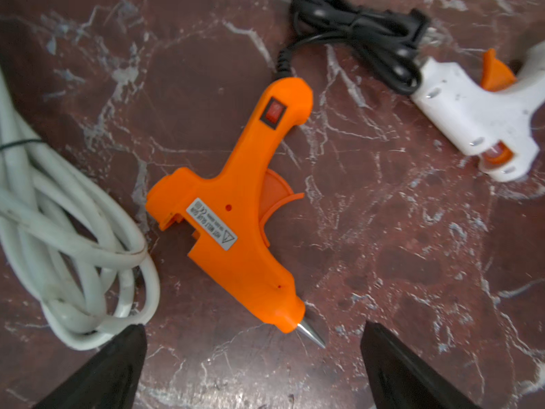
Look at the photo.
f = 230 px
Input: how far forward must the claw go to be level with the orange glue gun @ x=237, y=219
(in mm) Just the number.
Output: 41
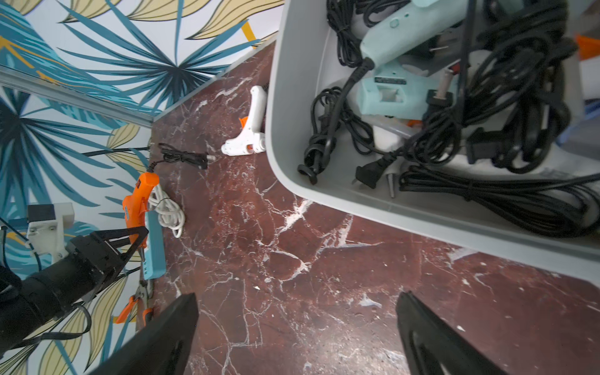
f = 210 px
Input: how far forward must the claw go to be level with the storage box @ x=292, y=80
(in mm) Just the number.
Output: 228
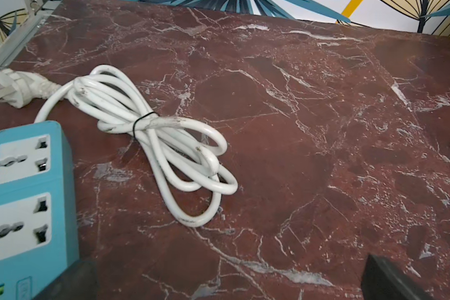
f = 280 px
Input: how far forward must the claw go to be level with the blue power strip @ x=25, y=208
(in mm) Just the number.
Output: 70
